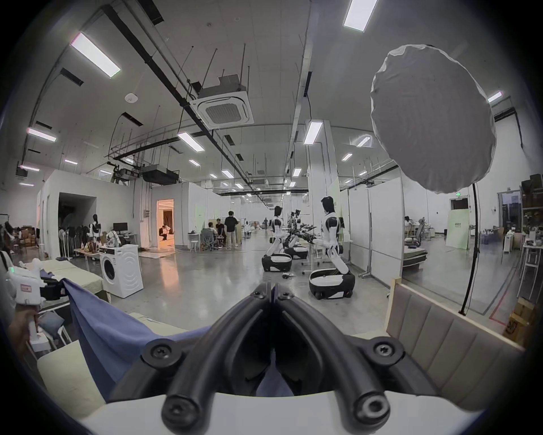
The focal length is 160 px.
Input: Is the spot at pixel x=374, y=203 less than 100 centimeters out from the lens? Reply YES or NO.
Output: NO
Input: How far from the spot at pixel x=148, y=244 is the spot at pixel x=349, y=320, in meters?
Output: It comes to 8.588 meters.
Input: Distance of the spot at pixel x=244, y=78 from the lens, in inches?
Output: Around 139.7 inches.
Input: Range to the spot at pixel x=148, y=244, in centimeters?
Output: The camera is 644.8 centimeters from the spot at pixel x=148, y=244.
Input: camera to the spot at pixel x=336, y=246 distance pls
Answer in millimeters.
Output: I'd estimate 2329 millimeters.
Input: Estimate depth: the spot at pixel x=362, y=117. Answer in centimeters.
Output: The camera is 505.7 centimeters from the spot at pixel x=362, y=117.
